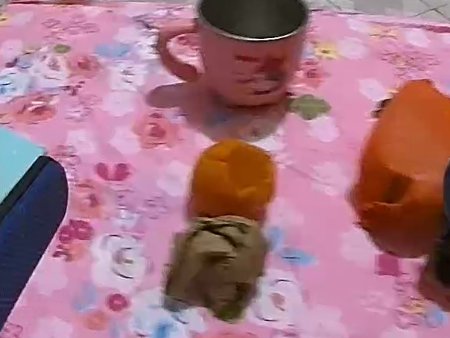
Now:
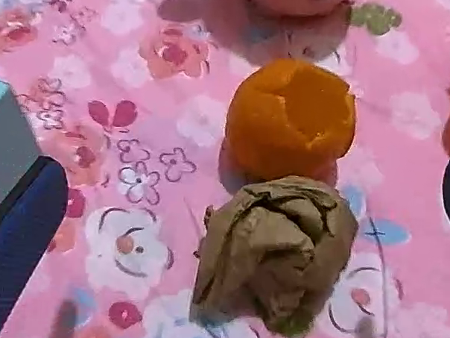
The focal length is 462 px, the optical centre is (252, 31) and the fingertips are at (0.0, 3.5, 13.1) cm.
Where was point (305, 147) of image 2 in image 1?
[237, 195]
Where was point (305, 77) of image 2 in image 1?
[240, 151]
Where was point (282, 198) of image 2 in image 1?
[219, 225]
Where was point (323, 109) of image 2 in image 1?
[252, 172]
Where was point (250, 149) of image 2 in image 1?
[204, 197]
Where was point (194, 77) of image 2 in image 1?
[170, 148]
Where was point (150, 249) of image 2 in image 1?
[136, 261]
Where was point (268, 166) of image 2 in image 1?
[215, 208]
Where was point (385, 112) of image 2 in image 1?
[307, 176]
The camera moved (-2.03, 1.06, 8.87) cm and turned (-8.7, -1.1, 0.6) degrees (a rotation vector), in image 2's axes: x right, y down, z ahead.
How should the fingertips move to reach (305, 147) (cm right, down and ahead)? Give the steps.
In image 1: (237, 195)
Lens distortion: small
Without the rotation = (237, 195) rotated by (8.7, 1.1, -0.6) degrees = (248, 120)
Shift in x = 248 - 305 = -57 px
Pixels from centre = 248 - 252 = -4 px
Depth = (focal length × move right - pixels from centre × move ahead) / shift = (462 × (-2.03) - (-4) × 8.87) / (-57) = (-937.86 - (-35.48)) / (-57) = -902.38 / (-57) = 15.8 cm
Right of the camera = (x - centre x) × depth / focal length = (305 - 252) × 15.8 / 462 = 1.8 cm
Down from the camera = (y - centre y) × depth / focal length = (147 - 31) × 15.8 / 462 = 4.0 cm
From the fingertips = (right, down, depth) - fingertips = (1.8, 4.0, 15.8) - (0.0, 3.5, 13.1) = (1.8, 0.5, 2.7) cm
Would closing now pinch that exact spot? no
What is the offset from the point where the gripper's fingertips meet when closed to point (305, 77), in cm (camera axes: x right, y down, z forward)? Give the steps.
In image 1: (240, 151)
Lens distortion: small
Without the rotation = (240, 151) rotated by (8.7, 1.1, -0.6) degrees = (250, 78)
Shift in x = 250 - 305 = -55 px
Pixels from centre = 250 - 252 = -2 px
Depth = (focal length × move right - pixels from centre × move ahead) / shift = (462 × (-2.03) - (-2) × 8.87) / (-55) = (-937.86 - (-17.74)) / (-55) = -920.12 / (-55) = 16.7 cm
Right of the camera = (x - centre x) × depth / focal length = (305 - 252) × 16.7 / 462 = 1.9 cm
Down from the camera = (y - centre y) × depth / focal length = (77 - 31) × 16.7 / 462 = 1.7 cm
From the fingertips = (right, down, depth) - fingertips = (1.9, 1.7, 16.7) - (0.0, 3.5, 13.1) = (1.9, -1.8, 3.6) cm
Would closing now pinch that exact spot? no
